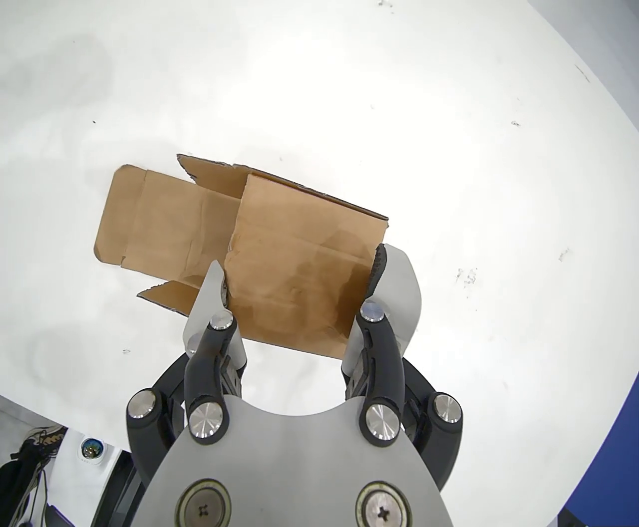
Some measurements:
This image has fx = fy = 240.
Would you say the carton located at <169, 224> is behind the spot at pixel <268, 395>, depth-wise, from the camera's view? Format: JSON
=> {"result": false}
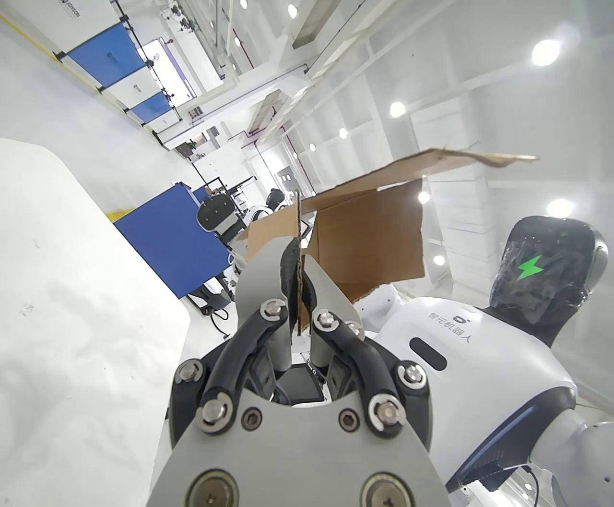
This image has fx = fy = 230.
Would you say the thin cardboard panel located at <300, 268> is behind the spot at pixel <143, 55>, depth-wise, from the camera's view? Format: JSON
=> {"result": false}
